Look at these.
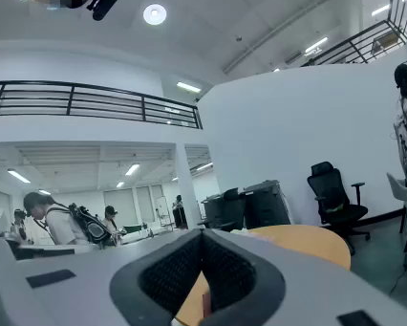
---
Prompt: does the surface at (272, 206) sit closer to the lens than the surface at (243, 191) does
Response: Yes

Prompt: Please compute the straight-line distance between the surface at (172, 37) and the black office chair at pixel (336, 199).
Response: Approximately 19.6 ft

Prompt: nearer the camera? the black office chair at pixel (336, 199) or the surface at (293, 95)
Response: The black office chair at pixel (336, 199)

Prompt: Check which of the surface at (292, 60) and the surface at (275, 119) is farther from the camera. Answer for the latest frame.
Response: The surface at (292, 60)

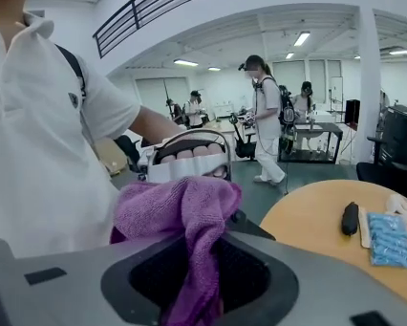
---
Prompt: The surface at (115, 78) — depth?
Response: Approximately 12.0 ft

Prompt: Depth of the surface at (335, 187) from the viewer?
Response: Approximately 2.0 ft

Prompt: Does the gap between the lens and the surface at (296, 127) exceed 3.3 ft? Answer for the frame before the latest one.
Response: Yes

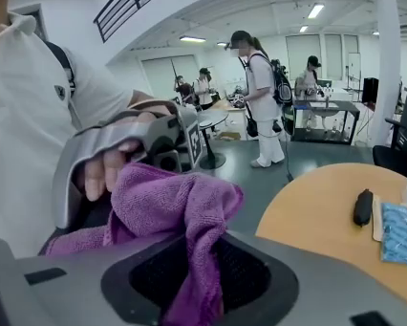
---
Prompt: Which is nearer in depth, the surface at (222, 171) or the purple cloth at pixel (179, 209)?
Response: The purple cloth at pixel (179, 209)

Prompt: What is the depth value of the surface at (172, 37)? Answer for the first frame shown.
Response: Approximately 12.6 ft

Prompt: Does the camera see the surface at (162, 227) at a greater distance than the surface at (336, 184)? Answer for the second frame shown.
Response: No

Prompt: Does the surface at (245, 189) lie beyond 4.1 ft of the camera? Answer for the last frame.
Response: Yes

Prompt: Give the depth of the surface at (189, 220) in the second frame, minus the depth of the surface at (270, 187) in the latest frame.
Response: -5.0 ft

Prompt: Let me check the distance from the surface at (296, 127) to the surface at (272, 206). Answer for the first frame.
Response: Approximately 4.4 ft

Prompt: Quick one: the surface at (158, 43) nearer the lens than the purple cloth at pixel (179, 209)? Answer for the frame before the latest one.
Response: No

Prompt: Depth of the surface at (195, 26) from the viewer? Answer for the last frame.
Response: Approximately 9.3 ft

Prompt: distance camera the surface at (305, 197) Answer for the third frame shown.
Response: Approximately 1.8 ft

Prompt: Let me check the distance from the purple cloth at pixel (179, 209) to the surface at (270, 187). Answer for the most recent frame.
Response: Approximately 5.7 ft

